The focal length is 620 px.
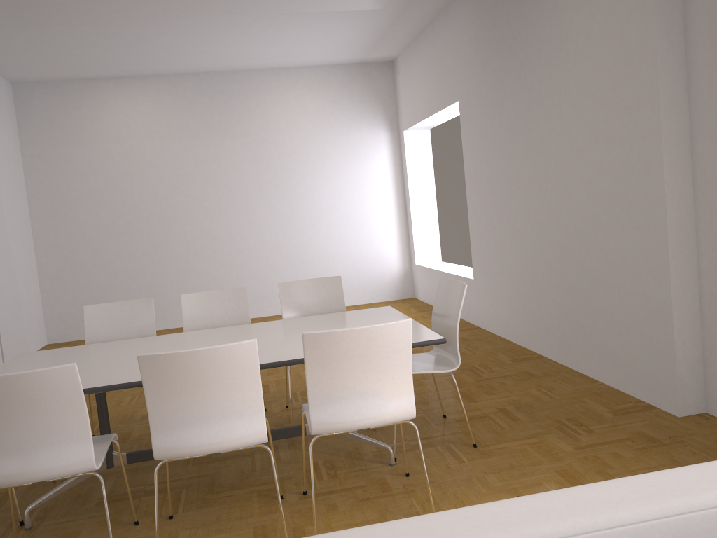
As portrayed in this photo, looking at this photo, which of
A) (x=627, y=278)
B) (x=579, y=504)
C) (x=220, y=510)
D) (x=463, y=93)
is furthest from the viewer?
(x=463, y=93)

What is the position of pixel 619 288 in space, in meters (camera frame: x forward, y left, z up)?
(4.14, -1.74, -0.21)

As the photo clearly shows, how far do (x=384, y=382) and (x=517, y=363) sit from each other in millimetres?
2767

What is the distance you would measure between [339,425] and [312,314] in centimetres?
195

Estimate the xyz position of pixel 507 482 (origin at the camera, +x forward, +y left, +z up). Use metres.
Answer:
(3.07, -0.74, -1.12)

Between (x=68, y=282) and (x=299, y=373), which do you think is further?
(x=68, y=282)

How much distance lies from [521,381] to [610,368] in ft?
2.13

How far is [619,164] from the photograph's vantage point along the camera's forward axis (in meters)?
3.99

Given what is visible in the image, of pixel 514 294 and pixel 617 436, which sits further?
pixel 514 294

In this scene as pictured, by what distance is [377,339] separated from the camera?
263 cm

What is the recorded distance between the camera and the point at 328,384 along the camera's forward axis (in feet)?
8.76

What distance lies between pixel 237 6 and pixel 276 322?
3.12 m

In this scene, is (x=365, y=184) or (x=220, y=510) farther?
(x=365, y=184)

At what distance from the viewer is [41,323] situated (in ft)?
27.2

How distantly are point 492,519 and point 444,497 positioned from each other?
2039mm

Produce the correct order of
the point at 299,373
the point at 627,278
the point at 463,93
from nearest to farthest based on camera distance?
the point at 627,278 < the point at 299,373 < the point at 463,93

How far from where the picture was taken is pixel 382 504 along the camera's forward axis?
297 centimetres

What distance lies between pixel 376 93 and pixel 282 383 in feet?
17.0

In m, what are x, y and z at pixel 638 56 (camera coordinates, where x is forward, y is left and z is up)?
(3.68, -1.66, 1.18)

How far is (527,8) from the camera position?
4941mm

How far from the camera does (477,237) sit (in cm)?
656

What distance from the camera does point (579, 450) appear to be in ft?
11.0

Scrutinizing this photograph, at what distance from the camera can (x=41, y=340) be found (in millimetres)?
8220
